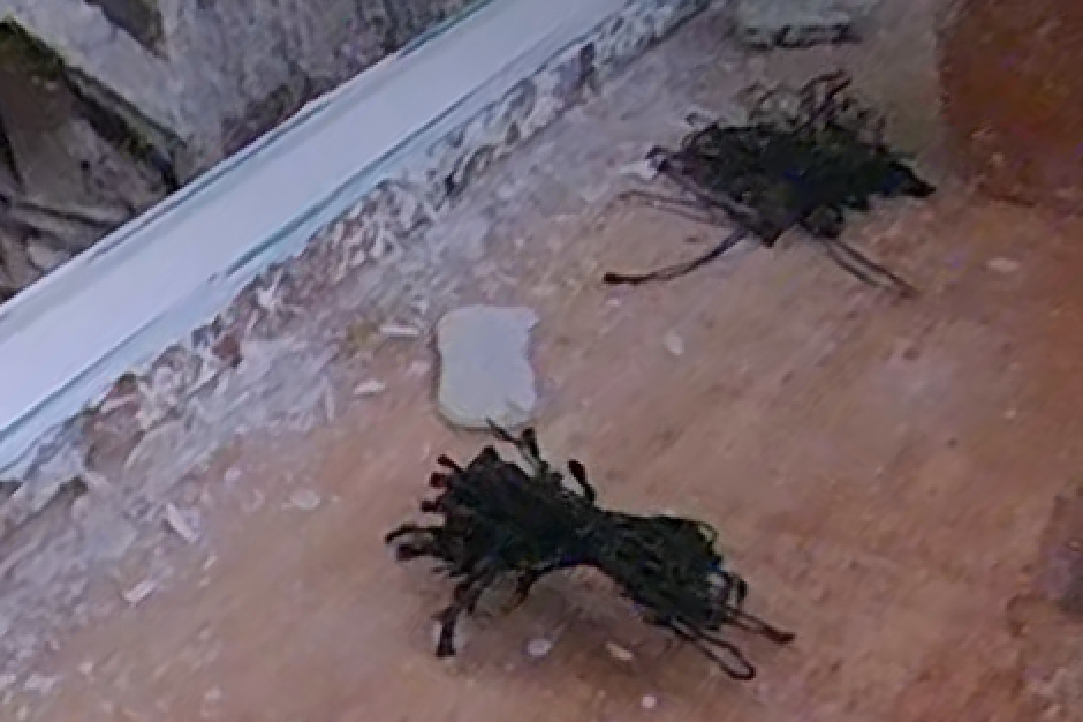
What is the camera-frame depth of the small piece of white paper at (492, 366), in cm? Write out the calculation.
Edge pixels: (484, 304), (484, 429)
True span parallel to the image plane ≈ 6.8 cm
Span in the image = 429 - 304 = 125 px
Focal length ≈ 1370 px
Distance from the camera = focal length × true span / span in the image = 1370 × 6.8 / 125 = 74.5 cm
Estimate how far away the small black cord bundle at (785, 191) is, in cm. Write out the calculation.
Edge pixels: (640, 193), (933, 193)
True span parallel to the image plane ≈ 19.4 cm
Span in the image = 933 - 640 = 293 px
Distance from the camera = focal length × true span / span in the image = 1370 × 19.4 / 293 = 90.7 cm
